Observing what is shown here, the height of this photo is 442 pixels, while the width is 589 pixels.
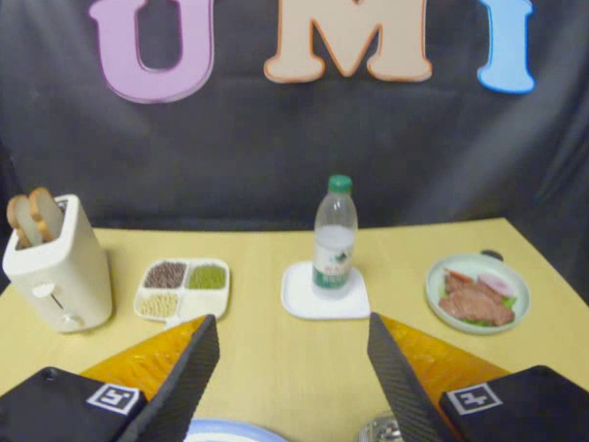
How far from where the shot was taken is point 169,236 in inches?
24.93

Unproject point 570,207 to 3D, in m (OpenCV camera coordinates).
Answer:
(0.796, -0.023, 0.664)

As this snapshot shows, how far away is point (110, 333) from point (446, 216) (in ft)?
2.476

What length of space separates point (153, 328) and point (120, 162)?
42.8 centimetres

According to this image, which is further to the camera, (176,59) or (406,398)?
(176,59)

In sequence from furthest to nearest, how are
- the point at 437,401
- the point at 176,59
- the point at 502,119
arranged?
the point at 502,119 → the point at 176,59 → the point at 437,401

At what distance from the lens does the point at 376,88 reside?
54.8cm

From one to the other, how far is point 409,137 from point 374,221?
0.238 meters

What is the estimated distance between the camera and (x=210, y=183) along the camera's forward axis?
66.4 cm

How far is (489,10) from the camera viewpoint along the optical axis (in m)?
0.420

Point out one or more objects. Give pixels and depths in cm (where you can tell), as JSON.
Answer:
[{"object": "water bottle", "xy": [335, 234]}, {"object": "cream toaster", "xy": [57, 276], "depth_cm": 32.3}, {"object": "wooden table", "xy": [298, 378], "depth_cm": 36.2}, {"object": "white coaster", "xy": [323, 307], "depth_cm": 47.1}]

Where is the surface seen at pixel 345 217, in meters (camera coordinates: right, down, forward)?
(0.067, -0.005, 0.411)

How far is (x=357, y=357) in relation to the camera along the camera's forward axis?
0.390 m

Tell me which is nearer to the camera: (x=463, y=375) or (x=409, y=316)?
(x=463, y=375)

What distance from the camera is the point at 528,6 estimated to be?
392 millimetres

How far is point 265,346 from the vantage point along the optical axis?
0.409 meters

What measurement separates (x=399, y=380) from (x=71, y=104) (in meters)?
0.759

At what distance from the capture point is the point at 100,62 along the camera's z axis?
0.479 metres
